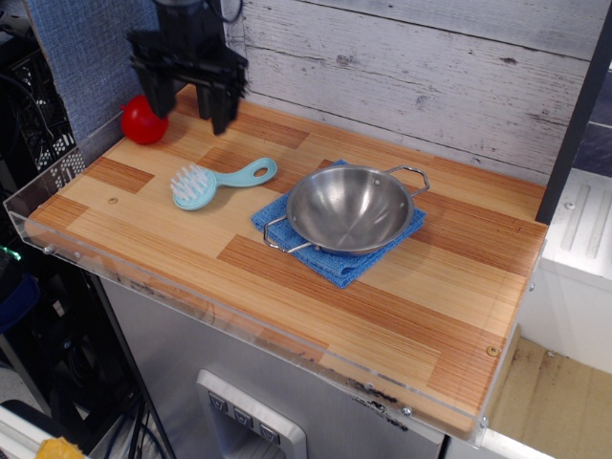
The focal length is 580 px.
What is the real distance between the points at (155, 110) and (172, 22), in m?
0.089
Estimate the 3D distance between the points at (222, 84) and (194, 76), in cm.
3.0
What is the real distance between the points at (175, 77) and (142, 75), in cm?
2.6
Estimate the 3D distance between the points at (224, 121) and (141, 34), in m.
0.093
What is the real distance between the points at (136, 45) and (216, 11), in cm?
7.0
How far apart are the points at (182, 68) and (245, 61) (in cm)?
5.7
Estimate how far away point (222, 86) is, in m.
0.440
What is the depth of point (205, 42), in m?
0.441
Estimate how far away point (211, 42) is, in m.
0.451
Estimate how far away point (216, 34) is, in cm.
45.5
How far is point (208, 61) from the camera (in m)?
0.434
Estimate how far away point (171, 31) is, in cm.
42.4
